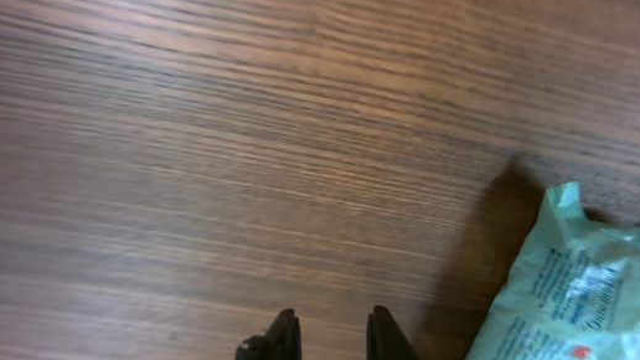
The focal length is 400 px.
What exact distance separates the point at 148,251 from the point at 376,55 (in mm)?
107

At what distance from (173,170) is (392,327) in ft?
0.31

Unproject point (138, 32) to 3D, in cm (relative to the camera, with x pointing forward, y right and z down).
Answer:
(13.1, -5.8, -4.7)

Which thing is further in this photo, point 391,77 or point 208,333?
point 208,333

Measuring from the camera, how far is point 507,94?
13.4 centimetres

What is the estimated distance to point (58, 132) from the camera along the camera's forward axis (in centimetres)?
13.9

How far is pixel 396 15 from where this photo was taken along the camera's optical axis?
12.8 cm

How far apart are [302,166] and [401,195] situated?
0.04m

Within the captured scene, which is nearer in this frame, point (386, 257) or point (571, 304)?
point (571, 304)

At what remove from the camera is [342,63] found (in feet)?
0.43

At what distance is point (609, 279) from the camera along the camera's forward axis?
0.392 ft

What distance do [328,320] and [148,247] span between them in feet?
0.24

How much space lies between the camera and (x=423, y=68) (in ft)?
0.43

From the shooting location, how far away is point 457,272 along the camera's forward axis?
15.1 centimetres

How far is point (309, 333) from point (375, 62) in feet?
0.34

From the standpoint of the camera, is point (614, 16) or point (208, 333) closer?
point (614, 16)

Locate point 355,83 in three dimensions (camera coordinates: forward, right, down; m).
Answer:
(0.134, 0.012, -0.032)

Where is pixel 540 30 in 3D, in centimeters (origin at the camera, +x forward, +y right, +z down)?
(12.9, 7.2, -4.9)

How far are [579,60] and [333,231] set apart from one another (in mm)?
103

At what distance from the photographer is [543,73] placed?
0.13m

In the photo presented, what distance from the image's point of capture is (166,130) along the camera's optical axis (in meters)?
0.14
